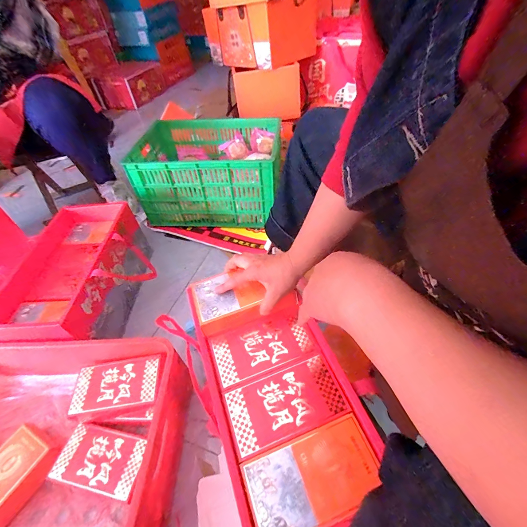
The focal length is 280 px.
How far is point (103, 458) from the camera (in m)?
0.499
